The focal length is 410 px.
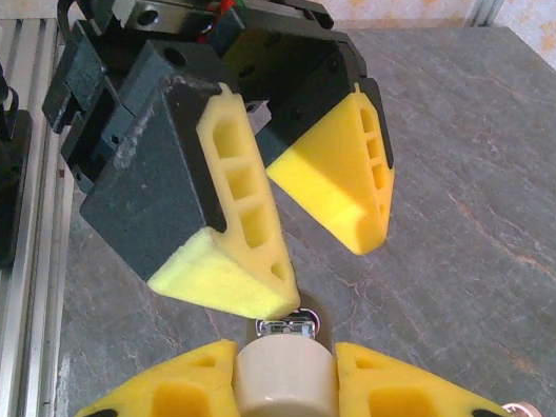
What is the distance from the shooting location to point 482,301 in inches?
14.41

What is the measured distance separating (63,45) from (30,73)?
0.08m

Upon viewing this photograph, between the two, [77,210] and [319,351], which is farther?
[77,210]

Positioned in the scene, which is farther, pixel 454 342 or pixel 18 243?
pixel 18 243

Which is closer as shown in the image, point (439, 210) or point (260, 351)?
point (260, 351)

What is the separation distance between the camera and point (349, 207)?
170mm

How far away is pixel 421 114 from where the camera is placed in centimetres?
53.5

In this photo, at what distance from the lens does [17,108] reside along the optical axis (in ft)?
1.50

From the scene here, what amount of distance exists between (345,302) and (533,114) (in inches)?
16.55

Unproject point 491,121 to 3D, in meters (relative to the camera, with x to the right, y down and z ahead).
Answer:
(0.286, -0.117, 0.539)

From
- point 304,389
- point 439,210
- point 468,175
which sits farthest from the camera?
point 468,175

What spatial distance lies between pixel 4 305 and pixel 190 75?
318 mm

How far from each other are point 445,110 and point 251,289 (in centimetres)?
52.0

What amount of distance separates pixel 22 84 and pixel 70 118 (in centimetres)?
45.1

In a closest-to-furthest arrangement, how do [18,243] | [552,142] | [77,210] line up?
[18,243] < [77,210] < [552,142]

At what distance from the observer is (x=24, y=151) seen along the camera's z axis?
1.382 feet

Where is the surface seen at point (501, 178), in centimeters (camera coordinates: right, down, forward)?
(26.3, -3.5, 47.1)

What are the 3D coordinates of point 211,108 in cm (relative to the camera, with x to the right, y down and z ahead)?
(-1.7, -2.5, 10.3)

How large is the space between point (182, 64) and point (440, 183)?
0.41 meters

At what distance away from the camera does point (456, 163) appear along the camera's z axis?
0.48 meters

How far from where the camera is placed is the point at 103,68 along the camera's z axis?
0.374 feet

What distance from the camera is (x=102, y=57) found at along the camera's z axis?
0.12m

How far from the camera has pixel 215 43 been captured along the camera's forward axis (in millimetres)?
129
